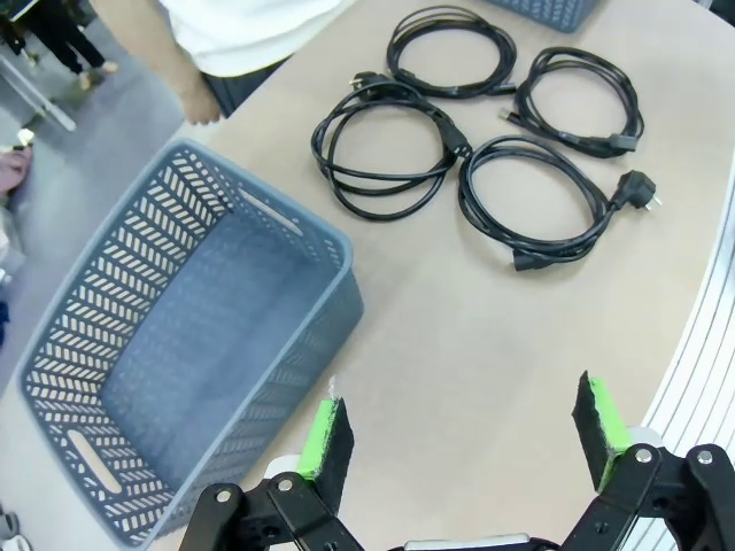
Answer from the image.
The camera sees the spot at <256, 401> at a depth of 28.0 cm.
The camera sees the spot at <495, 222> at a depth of 38.8 cm.
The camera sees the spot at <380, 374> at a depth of 38.0 cm.
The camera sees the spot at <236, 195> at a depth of 38.7 cm.
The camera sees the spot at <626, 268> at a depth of 37.3 cm.
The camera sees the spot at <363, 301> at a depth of 40.5 cm.
